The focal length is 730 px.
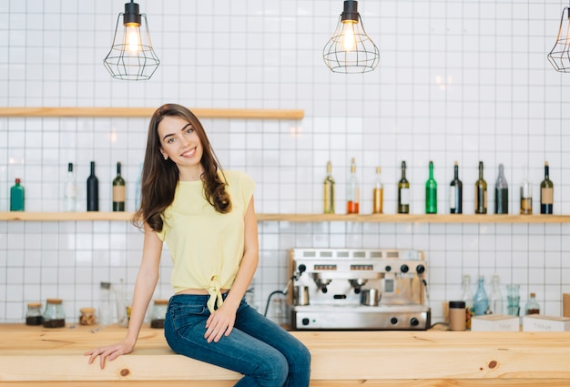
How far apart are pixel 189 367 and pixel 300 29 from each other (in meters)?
2.36

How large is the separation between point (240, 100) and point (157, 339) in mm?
1829

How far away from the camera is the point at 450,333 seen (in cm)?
252

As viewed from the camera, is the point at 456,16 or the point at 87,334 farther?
the point at 456,16

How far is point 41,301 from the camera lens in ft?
12.8

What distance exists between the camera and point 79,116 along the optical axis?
3852mm

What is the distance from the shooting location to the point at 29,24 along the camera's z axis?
12.9ft

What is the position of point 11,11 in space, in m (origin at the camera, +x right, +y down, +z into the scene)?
(-1.48, -0.98, 3.92)

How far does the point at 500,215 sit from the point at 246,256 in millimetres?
1985

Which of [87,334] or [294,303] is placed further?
[294,303]

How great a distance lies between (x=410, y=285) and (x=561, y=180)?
3.54 feet

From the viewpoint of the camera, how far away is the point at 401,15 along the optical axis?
4027mm

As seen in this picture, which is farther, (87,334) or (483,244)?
(483,244)

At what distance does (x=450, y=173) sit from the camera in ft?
13.2

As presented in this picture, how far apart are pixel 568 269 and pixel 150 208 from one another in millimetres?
2703

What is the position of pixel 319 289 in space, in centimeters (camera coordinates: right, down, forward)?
(17, 49, 371)

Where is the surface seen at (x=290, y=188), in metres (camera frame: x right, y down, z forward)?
(0.03, -0.02, 3.97)

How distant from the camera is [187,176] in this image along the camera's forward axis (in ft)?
7.69

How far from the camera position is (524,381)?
7.52ft

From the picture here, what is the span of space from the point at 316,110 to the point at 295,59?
302 millimetres

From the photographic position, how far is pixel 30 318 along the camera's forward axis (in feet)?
12.5
